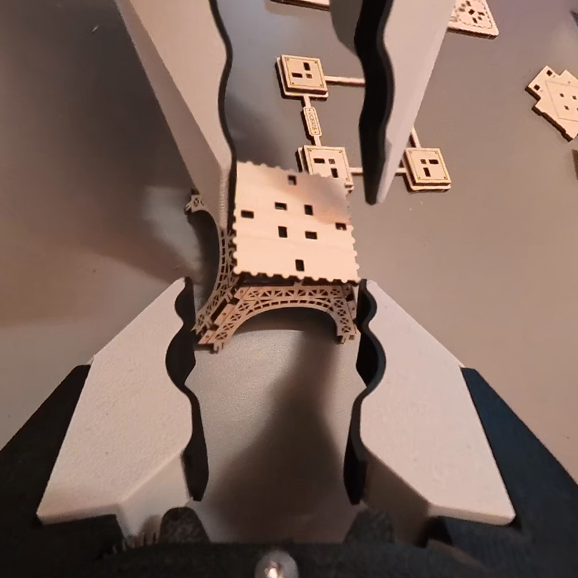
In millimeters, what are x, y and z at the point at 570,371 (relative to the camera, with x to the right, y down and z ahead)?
(140, 42, 190)

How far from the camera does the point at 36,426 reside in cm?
7.1

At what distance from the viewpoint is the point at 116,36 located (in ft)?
0.627

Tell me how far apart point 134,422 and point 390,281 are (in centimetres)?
13.8

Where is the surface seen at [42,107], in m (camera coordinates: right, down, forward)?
(-0.108, -0.078, 0.165)

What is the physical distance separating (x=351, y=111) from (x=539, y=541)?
21.0 cm

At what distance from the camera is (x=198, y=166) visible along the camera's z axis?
4.44 inches

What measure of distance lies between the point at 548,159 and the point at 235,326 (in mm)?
232

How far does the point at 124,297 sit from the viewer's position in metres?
0.144

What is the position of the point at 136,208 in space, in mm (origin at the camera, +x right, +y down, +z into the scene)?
(-65, -33, 160)

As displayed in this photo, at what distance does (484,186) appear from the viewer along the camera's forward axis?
0.733ft

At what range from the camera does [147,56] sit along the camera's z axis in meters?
0.095

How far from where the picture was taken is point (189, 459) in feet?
0.224

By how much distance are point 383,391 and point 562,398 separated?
153mm

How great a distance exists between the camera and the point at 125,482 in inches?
2.41

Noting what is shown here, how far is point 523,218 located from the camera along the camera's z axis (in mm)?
222
